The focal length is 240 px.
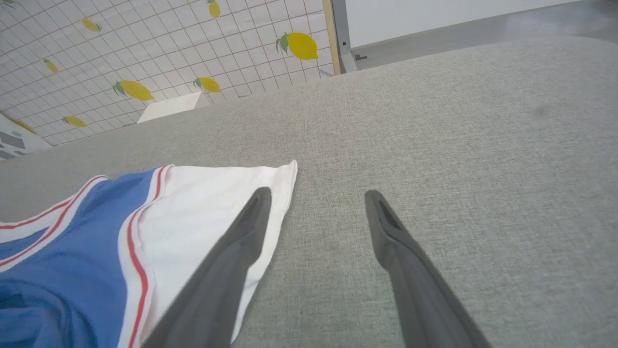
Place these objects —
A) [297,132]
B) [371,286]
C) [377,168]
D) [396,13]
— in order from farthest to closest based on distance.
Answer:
[396,13] → [297,132] → [377,168] → [371,286]

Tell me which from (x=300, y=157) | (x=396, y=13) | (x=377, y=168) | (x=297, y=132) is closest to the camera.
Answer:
(x=377, y=168)

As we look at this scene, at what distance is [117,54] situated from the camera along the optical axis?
2.295ft

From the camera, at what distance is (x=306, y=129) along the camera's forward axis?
0.224 metres

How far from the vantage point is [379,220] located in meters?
0.089

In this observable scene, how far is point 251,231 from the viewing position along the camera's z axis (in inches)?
3.22

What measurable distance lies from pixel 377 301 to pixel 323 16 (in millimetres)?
717

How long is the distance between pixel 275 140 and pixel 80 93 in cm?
98.9

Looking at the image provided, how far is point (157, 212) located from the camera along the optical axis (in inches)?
7.22

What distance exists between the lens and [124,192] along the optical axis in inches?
8.23

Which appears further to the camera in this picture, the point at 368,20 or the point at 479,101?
the point at 368,20

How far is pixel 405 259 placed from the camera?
7.4cm

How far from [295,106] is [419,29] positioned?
83.2cm

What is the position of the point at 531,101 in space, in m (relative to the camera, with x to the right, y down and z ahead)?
(0.181, -0.058, 0.189)

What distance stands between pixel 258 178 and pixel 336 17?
31.51 inches

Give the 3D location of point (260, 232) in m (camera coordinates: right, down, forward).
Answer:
(-0.018, 0.022, 0.088)

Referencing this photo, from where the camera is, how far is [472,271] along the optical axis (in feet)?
0.406

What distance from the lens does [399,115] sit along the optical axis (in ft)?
0.683

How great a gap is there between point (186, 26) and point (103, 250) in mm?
699

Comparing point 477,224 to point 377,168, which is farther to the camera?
point 377,168

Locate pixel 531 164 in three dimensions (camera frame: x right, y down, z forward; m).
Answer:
(0.147, -0.006, 0.155)

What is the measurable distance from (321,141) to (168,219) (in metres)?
0.136

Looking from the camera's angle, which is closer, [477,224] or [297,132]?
[477,224]
